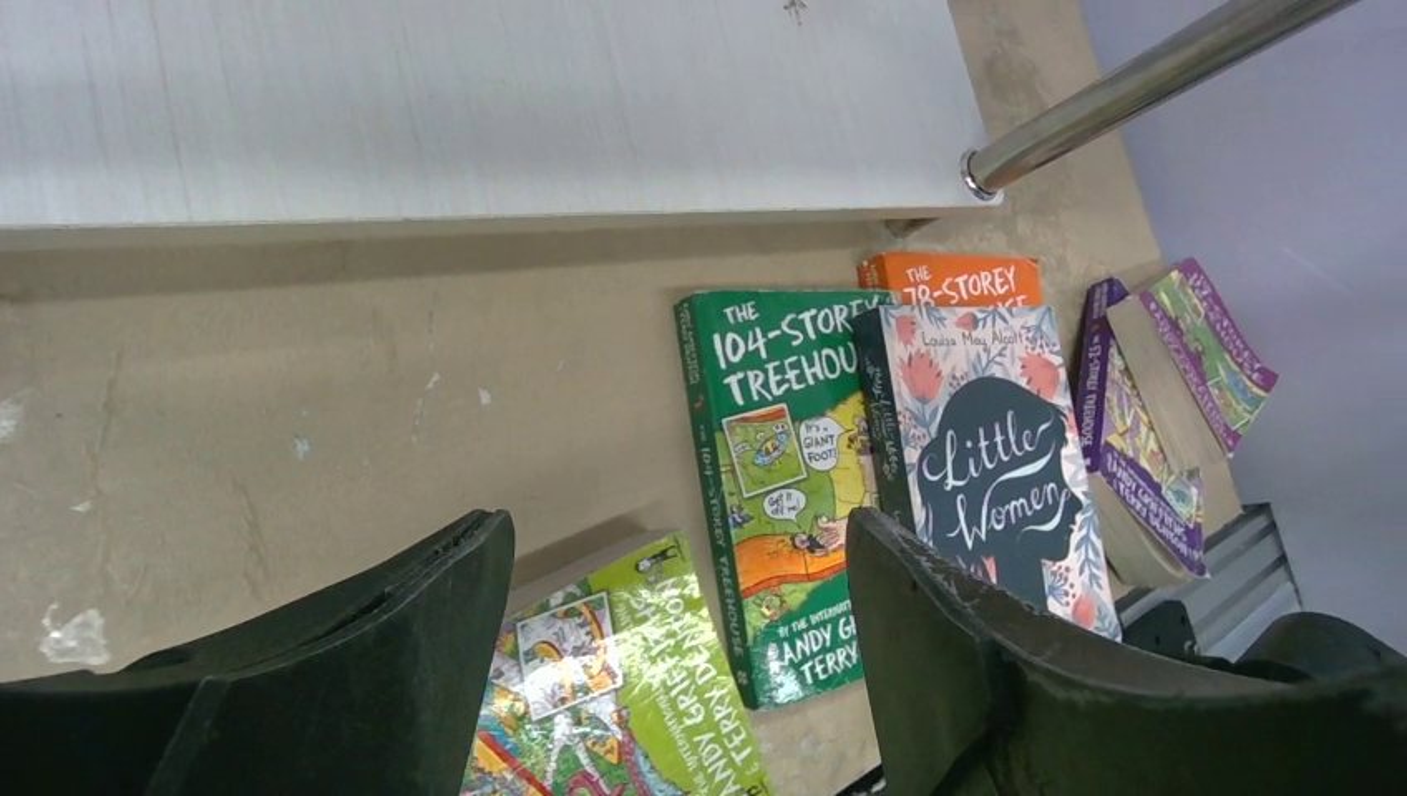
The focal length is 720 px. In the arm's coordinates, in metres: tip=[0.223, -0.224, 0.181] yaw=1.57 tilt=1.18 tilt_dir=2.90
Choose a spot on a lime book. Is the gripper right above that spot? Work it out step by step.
Lime book: pixel (631, 697)
Going straight down, the gripper lands at: (480, 565)
Error right in the image: about 0.058 m
Error up in the image: about -0.050 m
Image right, in the arm's axes = (cos(yaw), sin(yaw)) = (cos(1.57), sin(1.57)) = (0.001, 1.000)
Image up, in the arm's axes = (-sin(yaw), cos(yaw)) = (-1.000, 0.001)
Move = error right * image right + error up * image up = 0.058 * (0.001, 1.000) + (-0.050) * (-1.000, 0.001) = (0.050, 0.058) m
Target = tip + move = (0.223, -0.224) + (0.050, 0.058) = (0.273, -0.166) m
Length of the move = sqrt(0.050^2 + 0.058^2) = 0.077 m
Lined up (within 0.02 m)? 0.077 >= 0.02, so no
